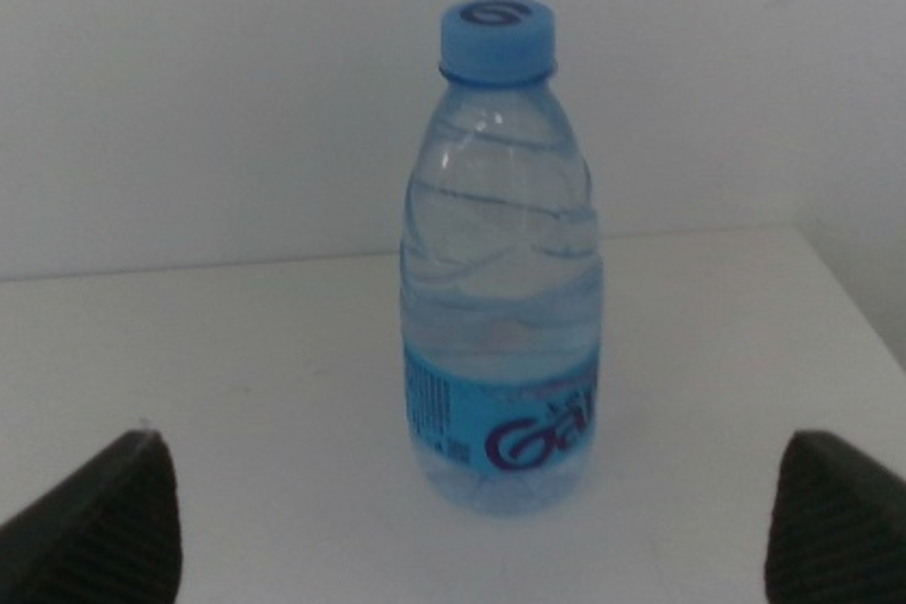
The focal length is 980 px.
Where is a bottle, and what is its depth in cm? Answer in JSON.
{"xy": [500, 267], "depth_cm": 28.8}
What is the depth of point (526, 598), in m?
0.303
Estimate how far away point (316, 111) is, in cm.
43.6
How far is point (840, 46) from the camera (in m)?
0.441
